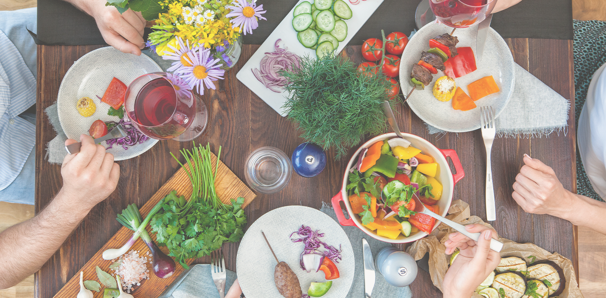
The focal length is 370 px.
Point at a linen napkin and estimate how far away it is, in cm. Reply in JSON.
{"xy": [530, 109], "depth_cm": 69.2}
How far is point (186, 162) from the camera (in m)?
0.685
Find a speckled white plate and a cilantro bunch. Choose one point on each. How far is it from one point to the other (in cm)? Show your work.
Speckled white plate: at (96, 85), depth: about 65.5 cm
Cilantro bunch: at (198, 212), depth: about 63.8 cm
Offset in the image plane: about 28.7 cm
Depth offset = 65.5 - 63.8 = 1.7 cm
Total distance = sqrt(offset in the image plane^2 + depth offset^2) = sqrt(28.7^2 + 1.7^2) = 28.8 cm
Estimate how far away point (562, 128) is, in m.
0.693
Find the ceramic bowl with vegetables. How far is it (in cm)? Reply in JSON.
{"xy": [396, 187], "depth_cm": 58.9}
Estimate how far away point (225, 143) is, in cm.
68.0
